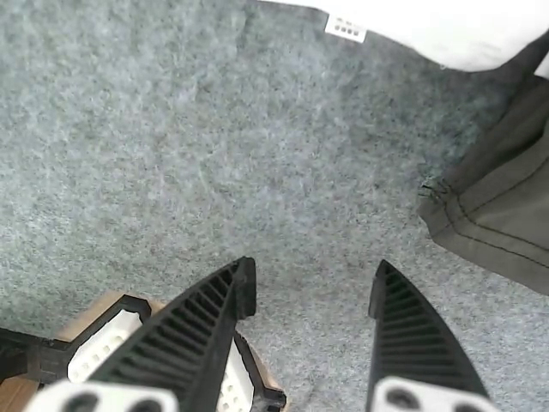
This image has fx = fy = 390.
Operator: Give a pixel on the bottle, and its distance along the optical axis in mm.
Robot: I don't see a bottle.
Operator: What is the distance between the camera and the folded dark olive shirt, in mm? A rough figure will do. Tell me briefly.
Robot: Approximately 140 mm.
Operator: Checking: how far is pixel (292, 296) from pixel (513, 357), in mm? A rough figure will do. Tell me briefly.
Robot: About 136 mm apart.
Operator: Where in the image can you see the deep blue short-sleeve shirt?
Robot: This photo doesn't show any deep blue short-sleeve shirt.
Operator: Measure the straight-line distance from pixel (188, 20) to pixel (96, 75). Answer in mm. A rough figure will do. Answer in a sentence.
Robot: I get 45 mm.
